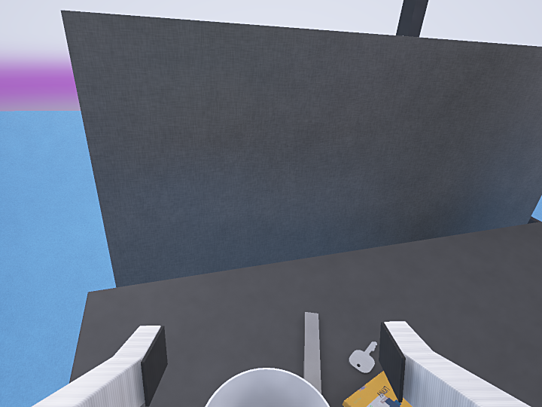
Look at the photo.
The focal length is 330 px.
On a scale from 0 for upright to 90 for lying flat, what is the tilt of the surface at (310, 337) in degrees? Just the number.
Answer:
90
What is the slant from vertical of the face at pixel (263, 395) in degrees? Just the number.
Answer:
1
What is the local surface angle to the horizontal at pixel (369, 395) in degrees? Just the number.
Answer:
26
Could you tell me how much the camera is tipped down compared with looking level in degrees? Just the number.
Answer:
28
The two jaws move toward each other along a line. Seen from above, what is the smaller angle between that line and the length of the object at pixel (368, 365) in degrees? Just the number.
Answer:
48
